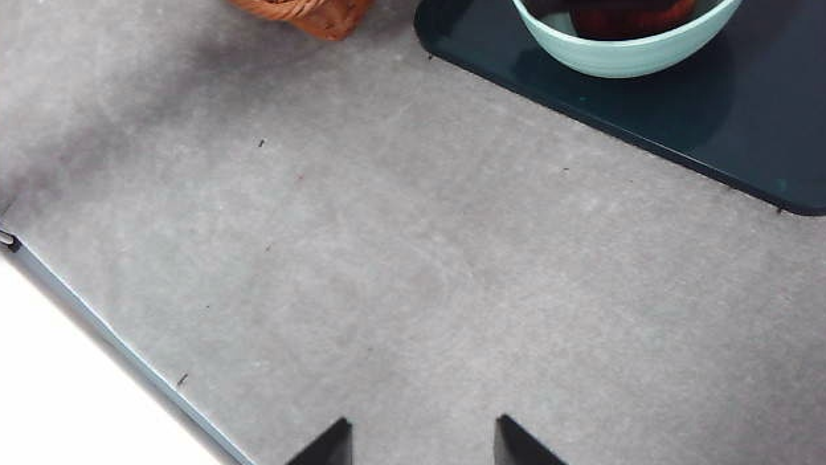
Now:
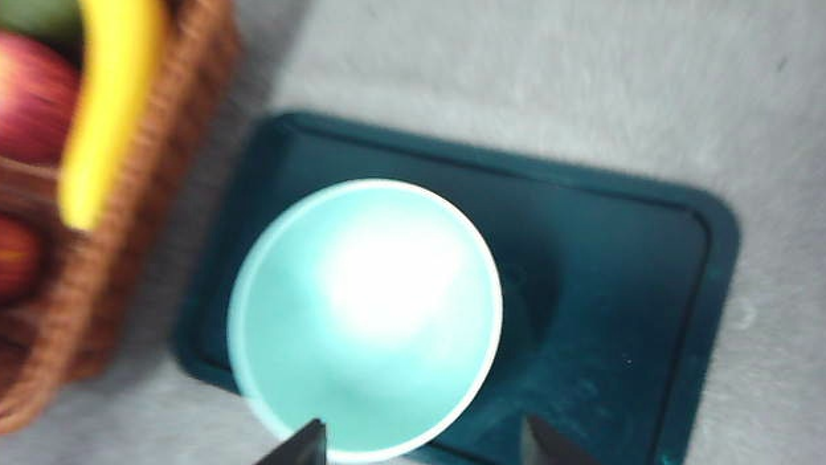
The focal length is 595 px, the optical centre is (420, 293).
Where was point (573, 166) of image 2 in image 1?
out of view
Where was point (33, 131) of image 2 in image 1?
out of view
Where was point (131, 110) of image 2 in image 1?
out of view
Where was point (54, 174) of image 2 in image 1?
out of view
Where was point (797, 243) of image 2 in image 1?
out of view
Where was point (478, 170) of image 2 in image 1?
out of view
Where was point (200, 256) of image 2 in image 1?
out of view
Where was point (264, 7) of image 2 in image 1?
out of view
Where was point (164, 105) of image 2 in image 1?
out of view
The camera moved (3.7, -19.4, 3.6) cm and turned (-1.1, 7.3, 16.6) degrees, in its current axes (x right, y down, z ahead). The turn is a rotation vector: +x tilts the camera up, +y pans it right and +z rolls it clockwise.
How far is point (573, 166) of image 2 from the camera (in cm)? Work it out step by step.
Same point in image 1: out of view, so can't triangulate
Estimated depth ≈ 29.8 cm
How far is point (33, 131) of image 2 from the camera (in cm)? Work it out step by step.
Same point in image 1: out of view, so can't triangulate
Estimated depth ≈ 33.3 cm
